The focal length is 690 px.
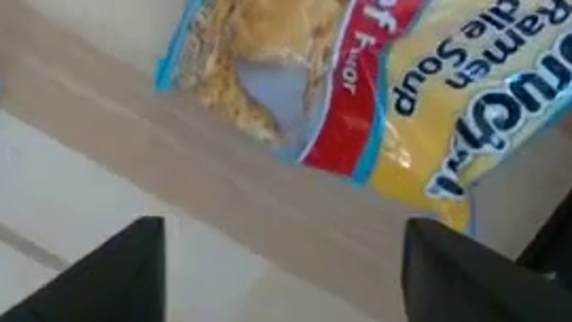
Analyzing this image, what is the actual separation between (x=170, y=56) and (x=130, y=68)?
0.020 metres

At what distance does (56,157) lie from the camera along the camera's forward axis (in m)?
0.236

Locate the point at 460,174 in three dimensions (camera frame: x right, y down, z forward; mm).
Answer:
(49, 4, 203)

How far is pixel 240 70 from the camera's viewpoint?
7.90 inches

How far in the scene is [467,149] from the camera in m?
0.200

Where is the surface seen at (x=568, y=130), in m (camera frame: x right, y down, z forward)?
(0.092, -0.010, 0.235)

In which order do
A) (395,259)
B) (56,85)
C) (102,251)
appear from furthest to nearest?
(395,259)
(56,85)
(102,251)

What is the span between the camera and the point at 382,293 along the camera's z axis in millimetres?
261

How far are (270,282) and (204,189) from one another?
4.4cm

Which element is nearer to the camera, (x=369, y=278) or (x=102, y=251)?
(x=102, y=251)

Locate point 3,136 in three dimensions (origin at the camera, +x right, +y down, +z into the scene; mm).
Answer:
(-99, -8, 232)

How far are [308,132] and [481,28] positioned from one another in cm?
5.6

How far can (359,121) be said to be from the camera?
200 millimetres

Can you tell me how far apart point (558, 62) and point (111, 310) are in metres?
0.152

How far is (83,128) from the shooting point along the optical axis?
23.3 cm

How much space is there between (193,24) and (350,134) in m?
0.058

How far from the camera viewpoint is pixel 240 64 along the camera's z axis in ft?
0.654

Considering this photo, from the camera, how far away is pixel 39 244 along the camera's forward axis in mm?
246

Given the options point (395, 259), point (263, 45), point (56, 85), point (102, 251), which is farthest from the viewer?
point (395, 259)

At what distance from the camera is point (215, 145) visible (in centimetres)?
23.8

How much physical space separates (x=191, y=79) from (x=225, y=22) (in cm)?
2.3

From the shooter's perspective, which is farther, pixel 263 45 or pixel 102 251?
pixel 263 45

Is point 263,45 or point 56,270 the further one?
point 56,270
